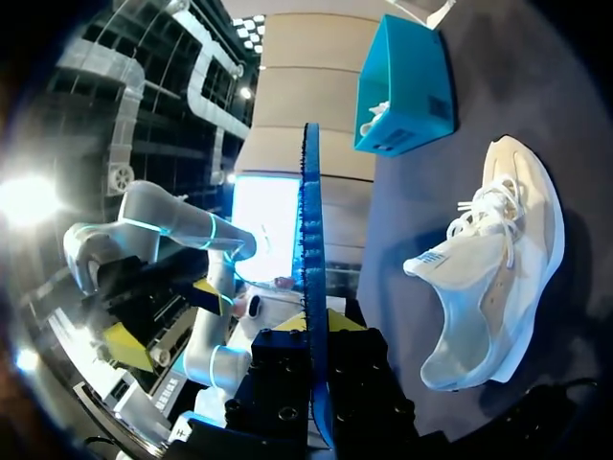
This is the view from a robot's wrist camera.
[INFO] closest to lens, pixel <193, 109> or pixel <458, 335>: Pixel <458, 335>.
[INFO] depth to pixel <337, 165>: 1.93 m.
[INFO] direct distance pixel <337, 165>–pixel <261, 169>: 0.76 m.
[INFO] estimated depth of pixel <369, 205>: 2.01 m.
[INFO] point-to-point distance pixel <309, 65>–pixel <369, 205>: 1.83 m.
